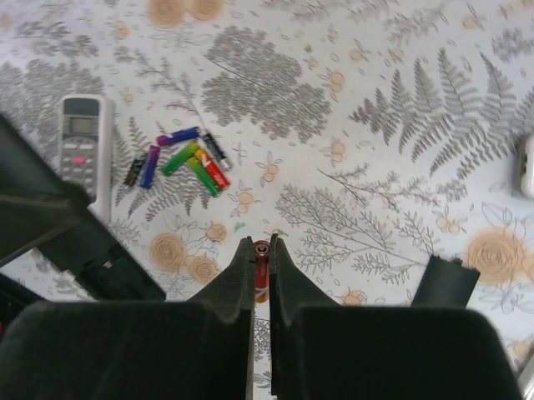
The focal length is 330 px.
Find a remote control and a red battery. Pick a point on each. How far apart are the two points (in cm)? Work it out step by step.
Remote control: pixel (86, 124), depth ~ 31.9 cm
Red battery: pixel (209, 164), depth ~ 30.0 cm
Offset across the image ~ 13.1 cm
Depth offset = 31.9 - 30.0 = 1.9 cm
Total distance = sqrt(offset across the image**2 + depth offset**2) = sqrt(13.1**2 + 1.9**2) = 13.2 cm
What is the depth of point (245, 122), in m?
0.300
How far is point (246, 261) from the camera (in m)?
0.112
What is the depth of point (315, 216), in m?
0.292
